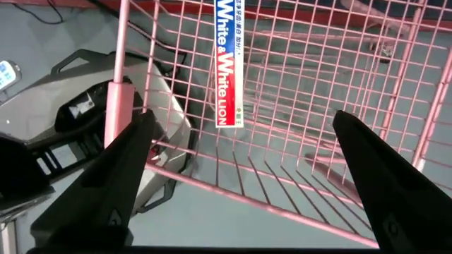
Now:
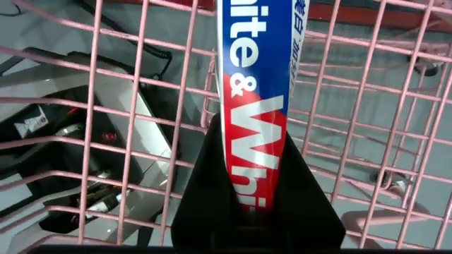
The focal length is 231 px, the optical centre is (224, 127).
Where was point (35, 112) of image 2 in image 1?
[84, 98]
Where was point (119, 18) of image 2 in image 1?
[142, 23]
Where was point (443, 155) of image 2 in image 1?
[400, 126]
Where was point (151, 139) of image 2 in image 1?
[175, 114]
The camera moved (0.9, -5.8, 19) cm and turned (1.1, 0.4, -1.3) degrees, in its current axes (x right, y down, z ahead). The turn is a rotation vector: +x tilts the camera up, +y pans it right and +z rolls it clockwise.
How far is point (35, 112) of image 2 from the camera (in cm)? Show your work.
Same point in image 1: (84, 98)
Lens distortion: small
With the camera's turn undone = (84, 98) rotated by (-1.1, -0.4, 1.3) degrees = (83, 99)
Disparity in x = 83 − 35 = 48 px
Pixels from centre = 83 − 224 = -141 px
Depth = (focal length × move right − pixels from centre × move ahead) ÷ disparity = (231 × 0.9 − (-141) × 19) ÷ 48 = (207.9 − (-2679)) ÷ 48 = 2886.9 ÷ 48 = 60.1 cm
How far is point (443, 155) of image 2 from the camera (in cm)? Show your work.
Same point in image 1: (400, 126)
Lens distortion: small
With the camera's turn undone = (400, 126) rotated by (-1.1, -0.4, 1.3) degrees = (397, 134)
Disparity in x = 397 − 443 = -46 px
Pixels from centre = 397 − 224 = 173 px
Depth = (focal length × move right − pixels from centre × move ahead) ÷ disparity = (231 × 0.9 − 173 × 19) ÷ (-46) = (207.9 − 3287) ÷ (-46) = -3079.1 ÷ (-46) = 66.9 cm
